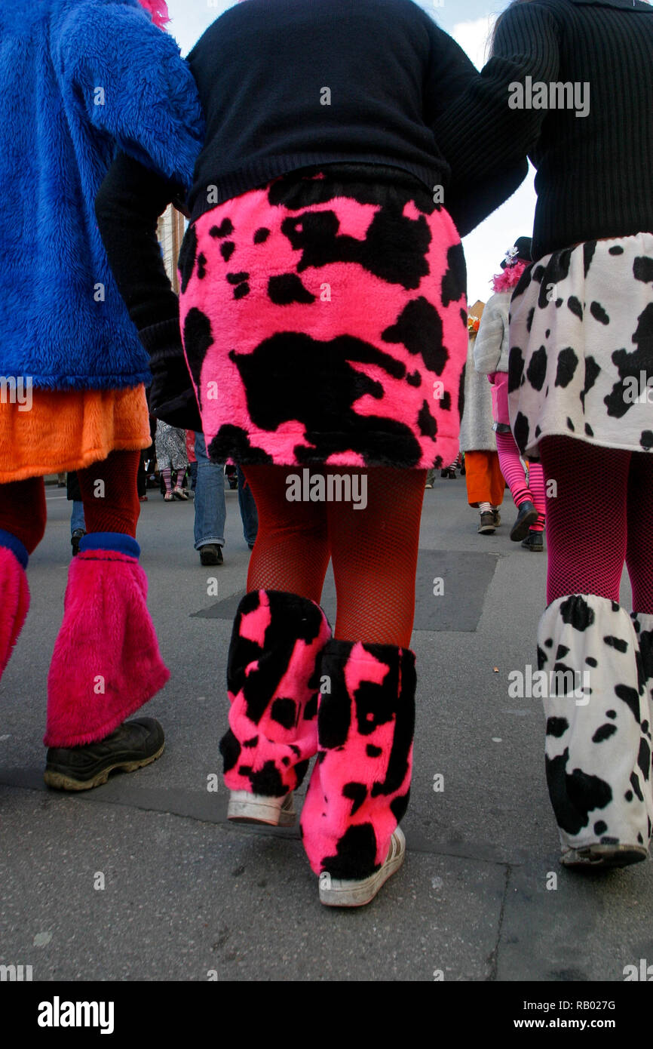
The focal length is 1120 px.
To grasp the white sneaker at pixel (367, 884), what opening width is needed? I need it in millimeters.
~86 mm

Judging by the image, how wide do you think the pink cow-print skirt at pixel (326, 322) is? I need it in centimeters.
~45.2 cm

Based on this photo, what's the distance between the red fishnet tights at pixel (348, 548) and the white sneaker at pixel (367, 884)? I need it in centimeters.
~53.7 cm

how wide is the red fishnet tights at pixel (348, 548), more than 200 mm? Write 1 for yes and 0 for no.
1

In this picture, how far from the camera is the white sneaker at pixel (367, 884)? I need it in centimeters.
~177.2 cm

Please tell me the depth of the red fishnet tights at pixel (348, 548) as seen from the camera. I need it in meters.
~1.827 m

